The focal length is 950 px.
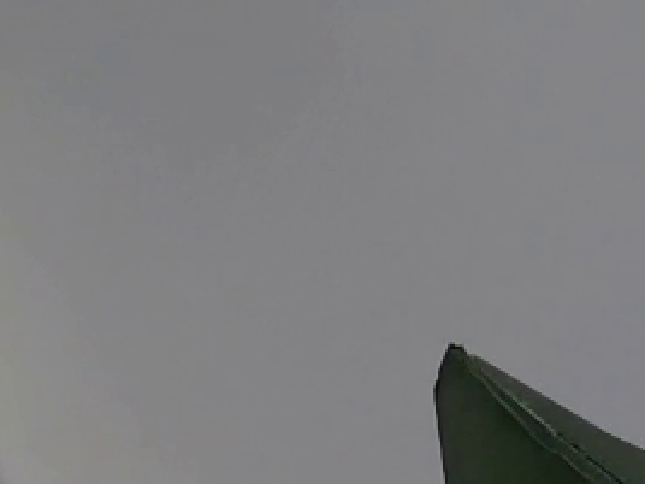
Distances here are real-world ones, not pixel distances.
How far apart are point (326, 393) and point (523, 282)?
0.158m

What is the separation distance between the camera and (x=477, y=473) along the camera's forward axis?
132mm

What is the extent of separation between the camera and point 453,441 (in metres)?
0.145

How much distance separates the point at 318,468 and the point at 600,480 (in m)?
0.612

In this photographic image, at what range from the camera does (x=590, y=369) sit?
2.216 feet

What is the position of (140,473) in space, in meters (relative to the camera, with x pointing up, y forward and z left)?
(-0.174, 0.701, 0.137)

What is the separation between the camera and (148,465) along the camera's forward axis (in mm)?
700

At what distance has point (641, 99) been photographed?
0.664 metres

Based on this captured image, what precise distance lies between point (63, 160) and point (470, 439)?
607 millimetres

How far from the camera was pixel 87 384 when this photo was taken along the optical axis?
70.1 centimetres

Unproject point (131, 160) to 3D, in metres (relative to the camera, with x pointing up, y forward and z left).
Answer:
(0.061, 0.693, 0.142)

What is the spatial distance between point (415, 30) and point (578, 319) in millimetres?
229

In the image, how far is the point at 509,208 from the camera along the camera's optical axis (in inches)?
26.59

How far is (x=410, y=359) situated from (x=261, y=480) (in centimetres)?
14.1

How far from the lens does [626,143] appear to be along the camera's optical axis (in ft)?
2.186

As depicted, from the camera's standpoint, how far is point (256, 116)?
68.6 cm

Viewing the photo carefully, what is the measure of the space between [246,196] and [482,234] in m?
0.168

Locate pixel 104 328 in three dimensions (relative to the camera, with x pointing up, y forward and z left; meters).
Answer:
(-0.065, 0.699, 0.164)
